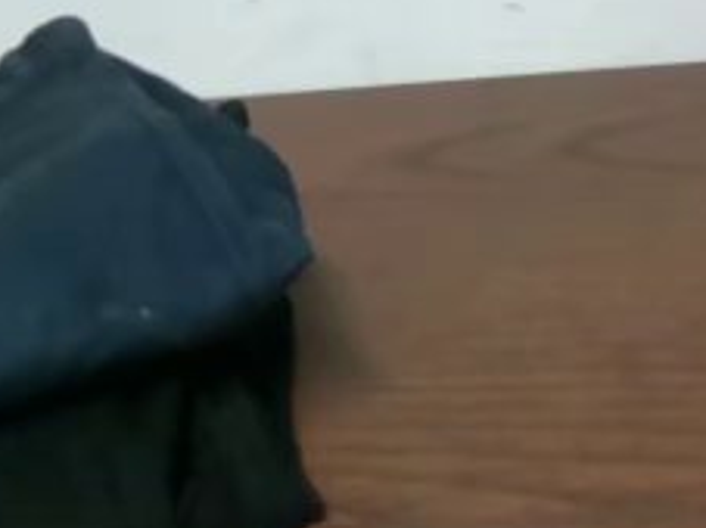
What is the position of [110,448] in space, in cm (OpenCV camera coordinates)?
(-6.7, 5.2, 29.8)

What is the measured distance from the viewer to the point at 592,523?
12.30 inches

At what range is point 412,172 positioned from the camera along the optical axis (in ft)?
1.72

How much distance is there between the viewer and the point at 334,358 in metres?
0.40

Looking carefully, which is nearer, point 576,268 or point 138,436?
point 138,436

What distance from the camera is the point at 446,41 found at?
0.60m

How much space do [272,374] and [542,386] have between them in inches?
3.87

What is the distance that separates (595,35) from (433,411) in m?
0.31

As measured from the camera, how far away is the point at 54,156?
330 mm

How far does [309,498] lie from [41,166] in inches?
5.23

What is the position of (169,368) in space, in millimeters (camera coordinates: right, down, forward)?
(-54, 31, 315)

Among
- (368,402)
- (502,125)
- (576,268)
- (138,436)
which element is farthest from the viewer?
(502,125)

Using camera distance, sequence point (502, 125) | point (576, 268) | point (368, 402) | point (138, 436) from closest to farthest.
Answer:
point (138, 436)
point (368, 402)
point (576, 268)
point (502, 125)

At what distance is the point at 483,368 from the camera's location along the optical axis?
0.38m

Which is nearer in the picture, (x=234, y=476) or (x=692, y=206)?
(x=234, y=476)

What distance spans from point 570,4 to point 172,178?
347 millimetres

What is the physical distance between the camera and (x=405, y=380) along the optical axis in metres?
0.39

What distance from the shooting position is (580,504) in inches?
12.57

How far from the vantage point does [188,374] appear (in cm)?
31.9

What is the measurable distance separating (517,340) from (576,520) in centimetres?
9.5

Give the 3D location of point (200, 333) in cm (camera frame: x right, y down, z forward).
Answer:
(-4.1, 1.9, 28.9)

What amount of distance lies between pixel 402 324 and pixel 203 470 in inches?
4.95

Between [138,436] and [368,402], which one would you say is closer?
[138,436]
